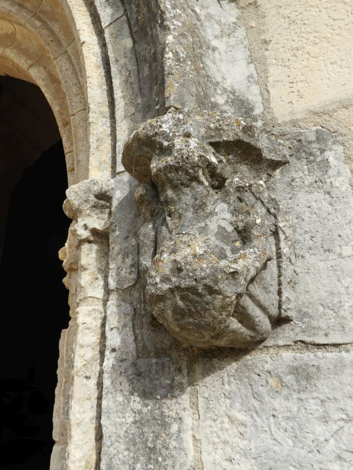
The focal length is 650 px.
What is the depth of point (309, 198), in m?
1.05
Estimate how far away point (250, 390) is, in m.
0.98
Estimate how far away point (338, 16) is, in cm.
115.8
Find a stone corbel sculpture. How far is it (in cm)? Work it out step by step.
Location: (207, 227)
Edges: (190, 109), (227, 345)
Size in the image = √((227 - 190)² + (345 - 109)²) = 239 px
Real size ≈ 36.0 cm
Depth = focal length · real size / size in the image = 650 · 36.0 / 239 = 97.9 cm
